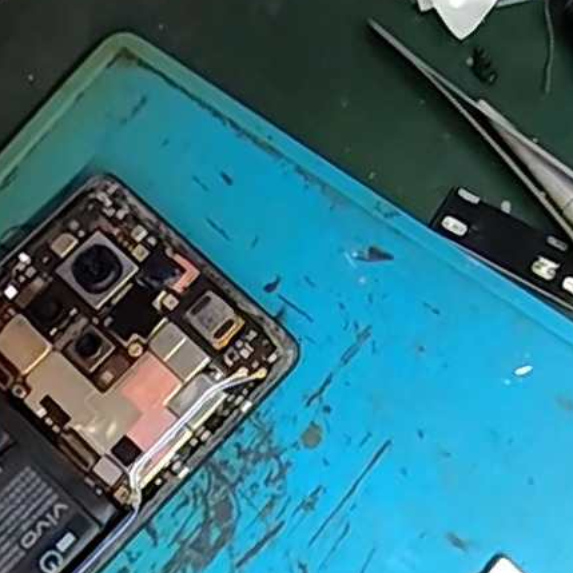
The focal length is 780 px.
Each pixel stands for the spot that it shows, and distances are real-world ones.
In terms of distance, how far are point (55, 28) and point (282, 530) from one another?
0.16 m

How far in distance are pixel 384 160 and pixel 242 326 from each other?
0.209 ft

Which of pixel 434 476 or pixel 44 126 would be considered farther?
pixel 44 126

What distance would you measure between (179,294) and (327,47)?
0.287 feet

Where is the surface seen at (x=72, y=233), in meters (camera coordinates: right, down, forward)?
(-0.056, -0.014, 0.208)

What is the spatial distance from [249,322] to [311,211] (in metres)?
0.04

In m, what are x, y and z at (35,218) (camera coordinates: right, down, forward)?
(-0.068, -0.018, 0.214)

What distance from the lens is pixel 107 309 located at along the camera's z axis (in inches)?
7.94

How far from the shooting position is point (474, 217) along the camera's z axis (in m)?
0.21

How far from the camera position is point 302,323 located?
206 millimetres

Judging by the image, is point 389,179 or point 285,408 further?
point 389,179

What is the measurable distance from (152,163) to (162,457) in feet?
0.27

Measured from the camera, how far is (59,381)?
0.20 m

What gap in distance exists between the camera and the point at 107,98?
0.23 m

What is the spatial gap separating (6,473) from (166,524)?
1.59 inches

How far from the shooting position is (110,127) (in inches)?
8.77

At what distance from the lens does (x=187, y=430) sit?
192 millimetres

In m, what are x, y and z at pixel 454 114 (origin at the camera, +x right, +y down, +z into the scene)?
(0.047, -0.048, 0.222)

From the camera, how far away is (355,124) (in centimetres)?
22.6

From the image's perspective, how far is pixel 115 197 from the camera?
0.21 meters

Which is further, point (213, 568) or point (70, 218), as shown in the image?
point (70, 218)
